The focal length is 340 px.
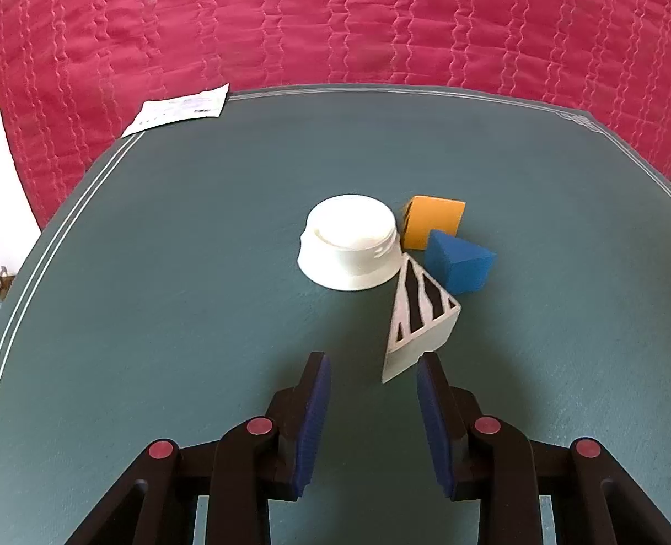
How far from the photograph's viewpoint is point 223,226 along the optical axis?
0.231 m

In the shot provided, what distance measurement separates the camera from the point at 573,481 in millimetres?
52

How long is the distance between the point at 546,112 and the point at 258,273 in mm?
514

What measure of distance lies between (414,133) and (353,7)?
0.266 metres

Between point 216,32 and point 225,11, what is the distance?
0.117ft

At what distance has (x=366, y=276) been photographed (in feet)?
0.610

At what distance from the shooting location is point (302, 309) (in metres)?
0.180

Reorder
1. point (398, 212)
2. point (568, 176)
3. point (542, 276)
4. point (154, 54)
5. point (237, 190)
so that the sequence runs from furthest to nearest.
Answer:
point (154, 54) → point (568, 176) → point (237, 190) → point (398, 212) → point (542, 276)

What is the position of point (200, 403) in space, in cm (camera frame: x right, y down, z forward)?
(-6.5, 6.1, 14.4)

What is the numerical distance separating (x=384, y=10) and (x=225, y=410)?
0.539 m

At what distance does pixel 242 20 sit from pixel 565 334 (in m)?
0.551

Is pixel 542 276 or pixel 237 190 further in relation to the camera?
pixel 237 190

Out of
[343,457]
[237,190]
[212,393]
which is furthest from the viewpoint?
[237,190]

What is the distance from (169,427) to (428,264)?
159 millimetres

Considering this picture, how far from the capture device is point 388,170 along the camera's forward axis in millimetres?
277

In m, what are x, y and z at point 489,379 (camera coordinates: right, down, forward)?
(0.073, 0.052, 0.146)

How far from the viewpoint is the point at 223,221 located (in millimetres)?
235

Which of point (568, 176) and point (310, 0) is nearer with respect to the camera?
point (568, 176)

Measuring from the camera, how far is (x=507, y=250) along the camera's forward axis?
20.8 centimetres

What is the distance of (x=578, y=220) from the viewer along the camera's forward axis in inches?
9.16

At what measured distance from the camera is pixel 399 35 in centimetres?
42.9

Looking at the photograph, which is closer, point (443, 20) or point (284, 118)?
point (284, 118)

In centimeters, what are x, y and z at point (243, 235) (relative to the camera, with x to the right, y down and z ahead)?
(-6.2, -2.5, 22.3)
